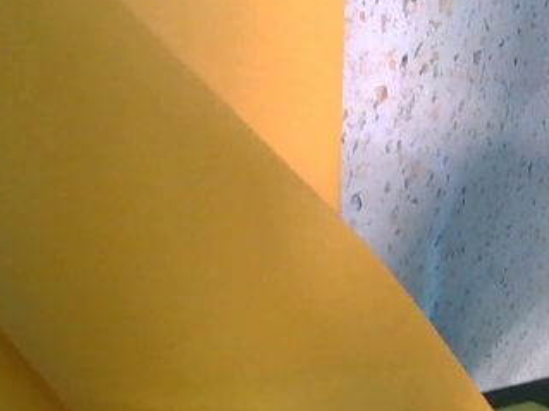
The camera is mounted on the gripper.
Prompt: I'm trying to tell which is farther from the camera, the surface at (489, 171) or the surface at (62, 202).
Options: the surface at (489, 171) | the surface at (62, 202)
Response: the surface at (489, 171)

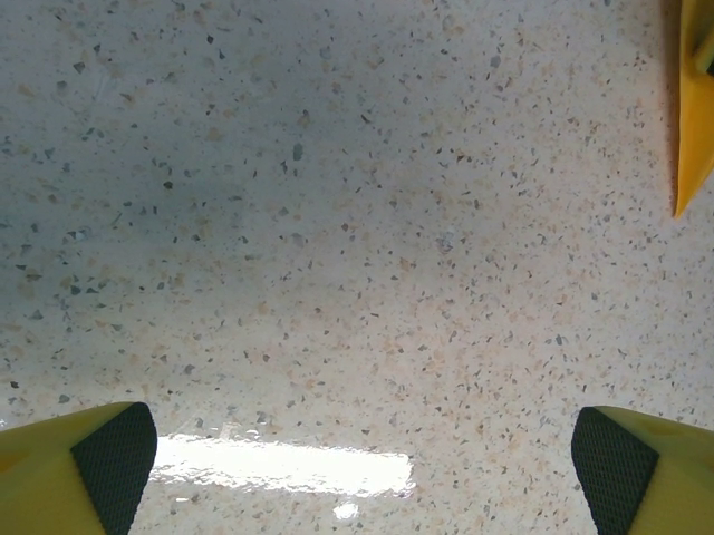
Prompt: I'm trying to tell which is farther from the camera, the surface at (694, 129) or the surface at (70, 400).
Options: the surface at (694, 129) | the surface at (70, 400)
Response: the surface at (694, 129)

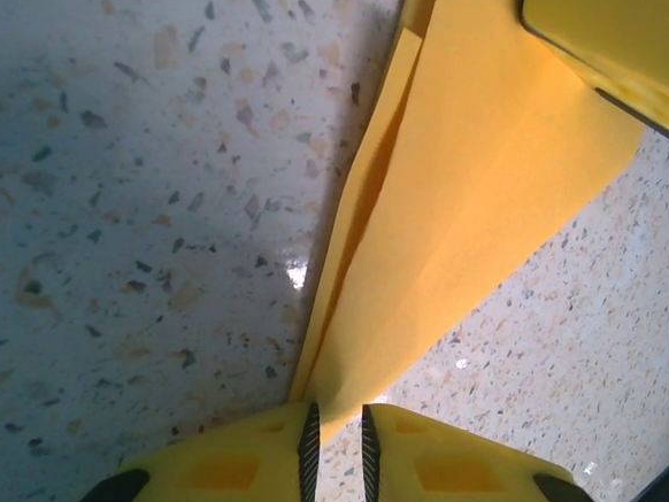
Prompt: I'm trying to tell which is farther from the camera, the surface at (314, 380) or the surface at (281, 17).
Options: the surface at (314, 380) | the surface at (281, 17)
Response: the surface at (314, 380)

